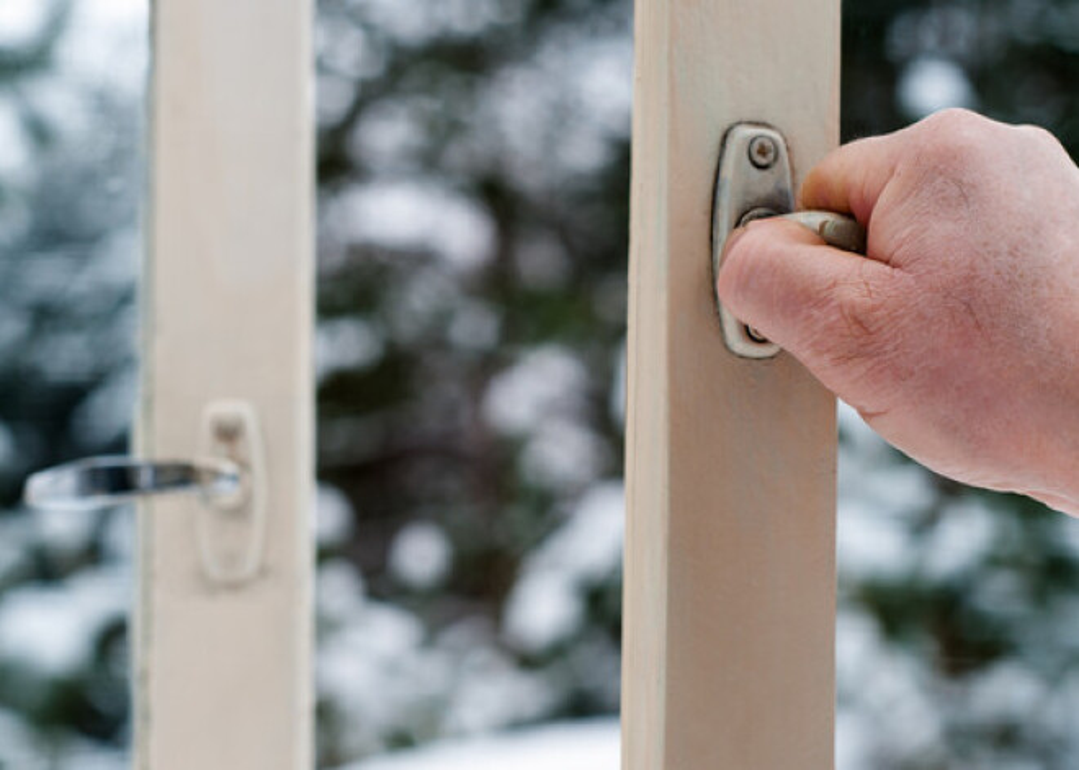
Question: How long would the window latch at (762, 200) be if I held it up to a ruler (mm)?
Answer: I make the window latch at (762, 200) about 67 mm.

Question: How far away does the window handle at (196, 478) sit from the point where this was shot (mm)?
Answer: Roughly 598 mm.

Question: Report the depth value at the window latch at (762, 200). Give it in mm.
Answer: The window latch at (762, 200) sits about 401 mm away.

